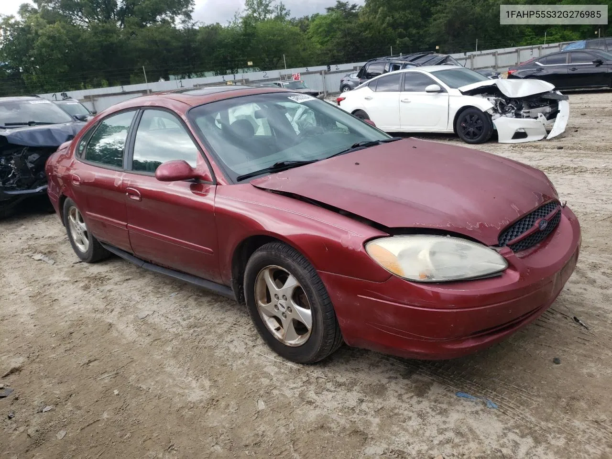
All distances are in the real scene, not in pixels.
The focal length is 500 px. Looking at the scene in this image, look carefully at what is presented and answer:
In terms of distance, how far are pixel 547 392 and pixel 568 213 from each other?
1.16 metres

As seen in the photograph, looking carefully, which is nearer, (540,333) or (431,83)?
(540,333)

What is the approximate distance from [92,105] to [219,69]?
108ft

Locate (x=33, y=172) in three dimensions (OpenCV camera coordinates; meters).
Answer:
(-3.83, -0.80, 6.99)

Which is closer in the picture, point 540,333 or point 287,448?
point 287,448

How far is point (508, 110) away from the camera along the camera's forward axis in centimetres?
897

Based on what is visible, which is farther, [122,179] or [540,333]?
[122,179]

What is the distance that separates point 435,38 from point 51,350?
240ft

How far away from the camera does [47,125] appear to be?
7.47 metres

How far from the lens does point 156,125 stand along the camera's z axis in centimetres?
365

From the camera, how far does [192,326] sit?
138 inches

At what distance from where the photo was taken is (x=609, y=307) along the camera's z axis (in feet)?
10.3

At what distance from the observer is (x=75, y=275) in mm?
4703

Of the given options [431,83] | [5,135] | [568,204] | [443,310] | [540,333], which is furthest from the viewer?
[431,83]

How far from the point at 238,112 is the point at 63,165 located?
225 centimetres

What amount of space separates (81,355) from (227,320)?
3.20ft

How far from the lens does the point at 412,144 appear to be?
11.7 feet

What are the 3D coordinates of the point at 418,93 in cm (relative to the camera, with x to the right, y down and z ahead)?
(221, -268, 981)

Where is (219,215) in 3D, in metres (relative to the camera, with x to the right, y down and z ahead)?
(-0.52, -0.08, 2.98)

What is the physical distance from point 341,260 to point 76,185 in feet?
10.1

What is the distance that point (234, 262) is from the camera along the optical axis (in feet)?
9.96

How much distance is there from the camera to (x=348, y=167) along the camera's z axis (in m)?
2.99

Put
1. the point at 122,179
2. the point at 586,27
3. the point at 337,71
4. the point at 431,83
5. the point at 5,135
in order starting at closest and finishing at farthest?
the point at 122,179, the point at 5,135, the point at 431,83, the point at 337,71, the point at 586,27
